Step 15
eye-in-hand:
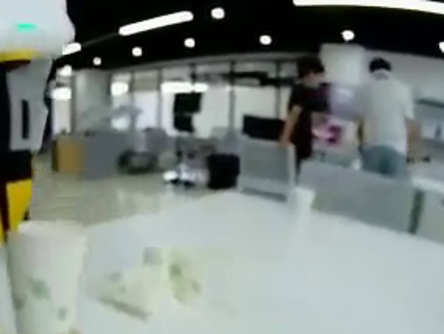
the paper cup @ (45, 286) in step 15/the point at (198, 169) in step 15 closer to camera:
The paper cup @ (45, 286) in step 15.
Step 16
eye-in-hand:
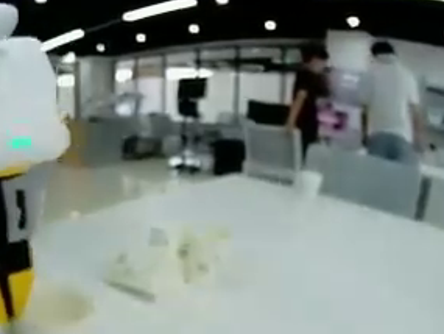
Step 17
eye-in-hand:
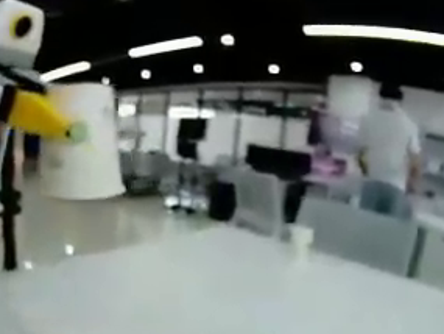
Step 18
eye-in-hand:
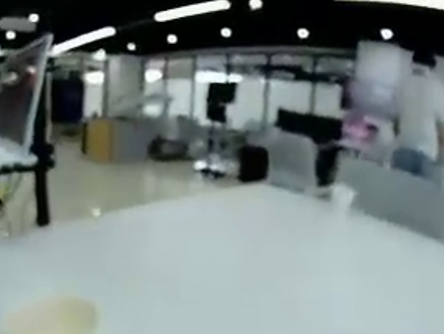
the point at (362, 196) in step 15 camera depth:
111.4 centimeters.
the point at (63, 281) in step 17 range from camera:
58.5 centimeters.
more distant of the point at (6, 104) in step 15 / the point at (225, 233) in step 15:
The point at (225, 233) in step 15.
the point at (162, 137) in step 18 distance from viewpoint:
604.5 centimeters.
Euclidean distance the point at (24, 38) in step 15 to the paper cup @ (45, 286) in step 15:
17.4 centimeters.
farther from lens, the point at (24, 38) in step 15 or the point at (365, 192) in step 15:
The point at (365, 192) in step 15.
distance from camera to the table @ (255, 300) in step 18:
44.9 centimeters.
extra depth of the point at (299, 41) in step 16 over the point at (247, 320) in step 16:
511.0 centimeters.
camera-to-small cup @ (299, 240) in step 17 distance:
97.4 centimeters.
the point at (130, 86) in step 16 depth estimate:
602.3 centimeters.
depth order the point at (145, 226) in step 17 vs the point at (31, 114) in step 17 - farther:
The point at (145, 226) in step 17.
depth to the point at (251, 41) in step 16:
590.0 centimeters.
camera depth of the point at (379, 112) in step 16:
227.4 centimeters.
